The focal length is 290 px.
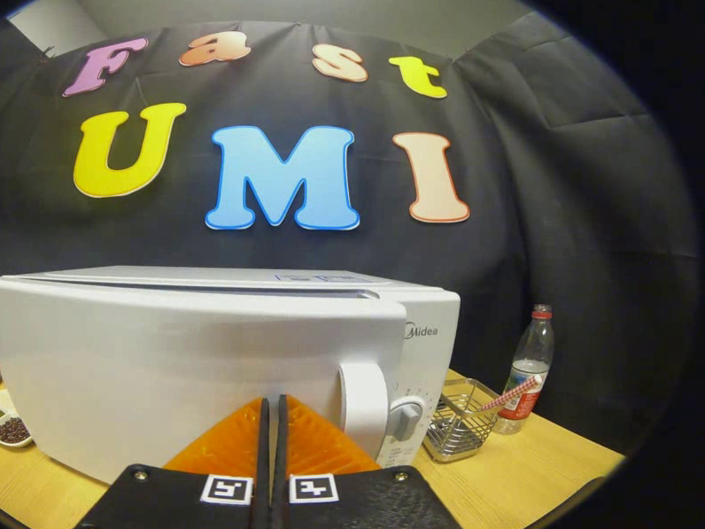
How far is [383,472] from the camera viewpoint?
0.218 ft

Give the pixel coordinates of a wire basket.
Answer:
[457,423]

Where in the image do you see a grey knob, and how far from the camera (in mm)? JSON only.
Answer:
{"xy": [406, 416], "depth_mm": 180}

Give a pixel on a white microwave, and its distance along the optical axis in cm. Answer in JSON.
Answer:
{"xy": [200, 353], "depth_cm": 12.2}

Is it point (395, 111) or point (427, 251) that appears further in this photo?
point (395, 111)

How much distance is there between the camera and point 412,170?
0.688 metres

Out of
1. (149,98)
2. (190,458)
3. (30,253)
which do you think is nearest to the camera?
(190,458)

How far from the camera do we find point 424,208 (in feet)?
2.200

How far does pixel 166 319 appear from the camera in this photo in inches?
4.66

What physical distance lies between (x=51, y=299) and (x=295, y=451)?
0.166 m

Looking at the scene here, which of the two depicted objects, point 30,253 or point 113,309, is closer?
point 113,309

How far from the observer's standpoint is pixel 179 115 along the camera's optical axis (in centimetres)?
55.4

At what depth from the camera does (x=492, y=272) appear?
66.4 centimetres

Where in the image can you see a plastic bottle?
(526, 370)

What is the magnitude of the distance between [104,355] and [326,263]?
51.6 cm

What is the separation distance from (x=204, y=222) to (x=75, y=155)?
1.492ft

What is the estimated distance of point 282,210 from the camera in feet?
1.985

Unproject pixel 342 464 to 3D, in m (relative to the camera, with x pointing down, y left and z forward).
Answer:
(0.078, -0.002, 0.078)

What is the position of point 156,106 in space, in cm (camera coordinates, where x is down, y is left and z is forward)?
(-50.8, 47.5, 53.1)

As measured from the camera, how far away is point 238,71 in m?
0.616

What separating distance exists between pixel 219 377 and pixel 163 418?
5.0 cm
